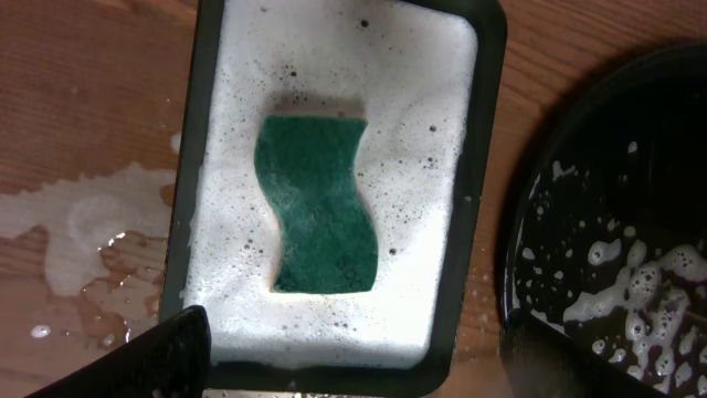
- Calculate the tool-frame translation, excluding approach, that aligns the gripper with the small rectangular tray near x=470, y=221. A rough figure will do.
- To center the small rectangular tray near x=470, y=221 on the tool axis, the gripper moves 8 centimeters to the right and 6 centimeters down.
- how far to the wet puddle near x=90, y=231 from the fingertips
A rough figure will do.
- About 22 centimeters from the wet puddle near x=90, y=231.
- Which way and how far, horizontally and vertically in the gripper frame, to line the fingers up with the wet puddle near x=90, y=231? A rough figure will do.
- The alignment correction needed for the wet puddle near x=90, y=231 in gripper coordinates is 17 centimeters to the left and 5 centimeters down.
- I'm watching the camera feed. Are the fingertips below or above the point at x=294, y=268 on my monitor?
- In the frame, the fingertips are below the point at x=294, y=268.
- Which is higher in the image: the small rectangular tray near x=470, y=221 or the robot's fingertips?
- In the image, the small rectangular tray near x=470, y=221 appears higher than the robot's fingertips.
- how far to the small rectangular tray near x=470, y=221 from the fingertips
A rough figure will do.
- About 18 centimeters from the small rectangular tray near x=470, y=221.
